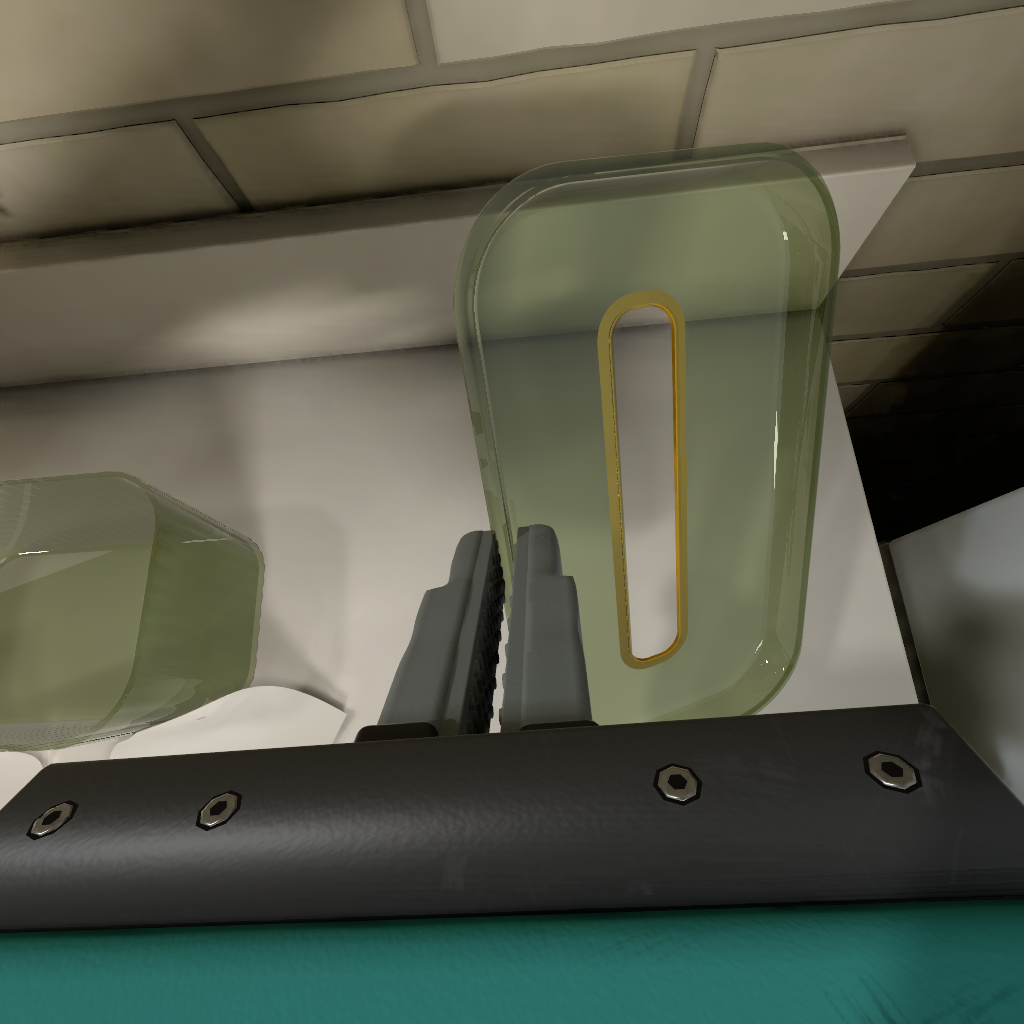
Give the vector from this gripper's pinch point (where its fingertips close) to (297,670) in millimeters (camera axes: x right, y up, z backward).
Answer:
(-115, -72, -132)

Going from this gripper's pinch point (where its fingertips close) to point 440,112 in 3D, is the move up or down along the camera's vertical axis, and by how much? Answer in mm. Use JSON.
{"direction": "up", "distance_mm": 177}

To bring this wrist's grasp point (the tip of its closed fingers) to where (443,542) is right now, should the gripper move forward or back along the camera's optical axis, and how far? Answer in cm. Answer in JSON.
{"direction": "forward", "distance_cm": 14.5}

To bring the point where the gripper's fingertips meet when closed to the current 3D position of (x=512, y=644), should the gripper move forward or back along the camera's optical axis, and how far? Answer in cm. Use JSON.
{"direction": "back", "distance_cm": 5.2}

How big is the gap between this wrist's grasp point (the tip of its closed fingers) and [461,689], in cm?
6.4

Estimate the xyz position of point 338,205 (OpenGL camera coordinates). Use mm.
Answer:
(-83, 147, -253)

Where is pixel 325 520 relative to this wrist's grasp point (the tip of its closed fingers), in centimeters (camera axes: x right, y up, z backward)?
(-10.9, 0.8, -15.6)

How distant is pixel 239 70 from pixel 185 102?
30mm

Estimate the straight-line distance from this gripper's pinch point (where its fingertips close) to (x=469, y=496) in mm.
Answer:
156

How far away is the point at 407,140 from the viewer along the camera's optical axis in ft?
0.743

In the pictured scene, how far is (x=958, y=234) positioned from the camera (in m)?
0.290

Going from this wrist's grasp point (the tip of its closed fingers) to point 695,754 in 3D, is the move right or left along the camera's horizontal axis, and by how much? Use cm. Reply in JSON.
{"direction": "right", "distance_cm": 2.0}

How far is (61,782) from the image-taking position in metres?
0.066

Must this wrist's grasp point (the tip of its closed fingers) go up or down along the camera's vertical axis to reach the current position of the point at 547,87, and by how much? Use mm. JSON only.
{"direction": "up", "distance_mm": 181}

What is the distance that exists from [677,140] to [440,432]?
0.185 meters

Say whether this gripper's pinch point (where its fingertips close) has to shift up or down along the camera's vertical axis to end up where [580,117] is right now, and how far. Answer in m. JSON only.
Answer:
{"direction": "up", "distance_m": 0.178}

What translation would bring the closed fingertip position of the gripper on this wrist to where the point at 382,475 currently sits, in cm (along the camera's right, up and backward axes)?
(-7.7, 3.5, -16.1)

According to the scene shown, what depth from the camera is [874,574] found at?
0.887 ft

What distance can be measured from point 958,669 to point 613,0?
446 millimetres

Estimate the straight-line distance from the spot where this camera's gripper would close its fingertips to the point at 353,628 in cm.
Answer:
16.9
